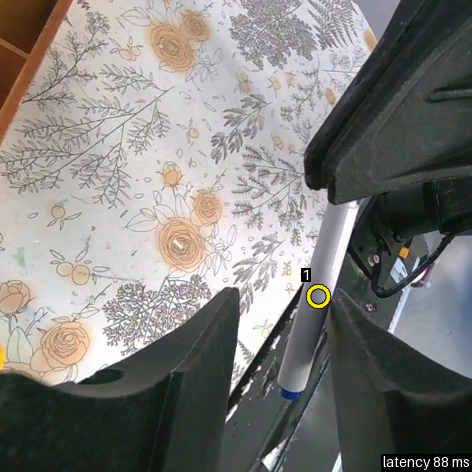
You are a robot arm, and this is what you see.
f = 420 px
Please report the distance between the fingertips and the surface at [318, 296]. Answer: about 2.2 cm
